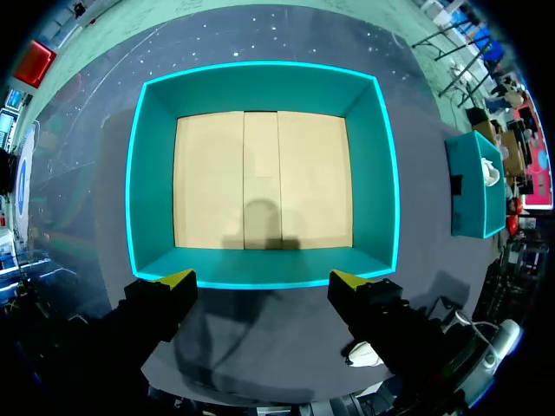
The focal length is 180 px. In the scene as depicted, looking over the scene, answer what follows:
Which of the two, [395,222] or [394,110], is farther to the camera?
[394,110]

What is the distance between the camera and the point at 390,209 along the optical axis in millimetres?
217

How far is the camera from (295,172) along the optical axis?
1.091 feet

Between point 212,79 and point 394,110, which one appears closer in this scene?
point 212,79

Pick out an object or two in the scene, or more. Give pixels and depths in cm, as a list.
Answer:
- shoebox (260,73): 21.8 cm

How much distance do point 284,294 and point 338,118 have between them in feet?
1.244

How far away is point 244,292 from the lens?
1.109ft

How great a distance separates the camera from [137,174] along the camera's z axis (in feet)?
0.688

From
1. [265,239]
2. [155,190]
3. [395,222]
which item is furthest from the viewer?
[265,239]

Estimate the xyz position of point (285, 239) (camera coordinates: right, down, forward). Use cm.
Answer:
(2.7, 5.9, 33.2)

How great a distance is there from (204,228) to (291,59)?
1.398 feet

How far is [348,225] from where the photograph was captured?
13.33 inches

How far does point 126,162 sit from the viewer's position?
32.1 centimetres

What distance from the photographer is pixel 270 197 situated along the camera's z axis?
33.1 cm

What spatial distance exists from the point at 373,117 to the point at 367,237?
20.2 centimetres

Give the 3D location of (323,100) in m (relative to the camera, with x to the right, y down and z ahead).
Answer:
(0.094, -0.194, 0.284)

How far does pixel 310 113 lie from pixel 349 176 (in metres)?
0.149

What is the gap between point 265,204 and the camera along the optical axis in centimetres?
33.1
